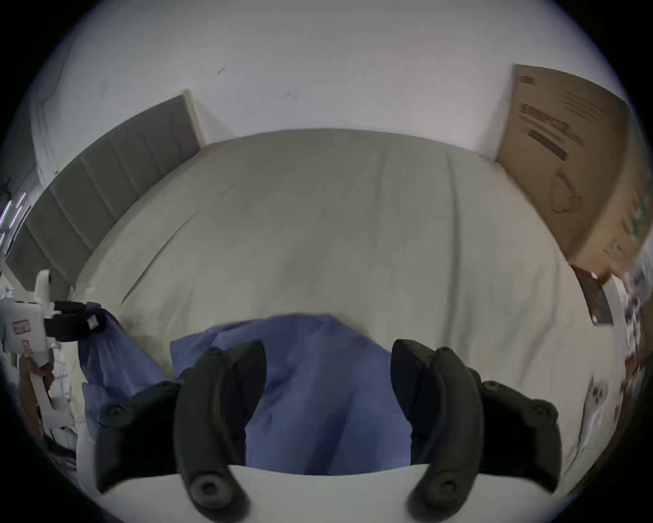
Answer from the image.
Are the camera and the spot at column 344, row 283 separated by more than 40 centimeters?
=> No.
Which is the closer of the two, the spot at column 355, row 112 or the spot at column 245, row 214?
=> spot at column 245, row 214
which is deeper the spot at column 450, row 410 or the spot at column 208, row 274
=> spot at column 208, row 274
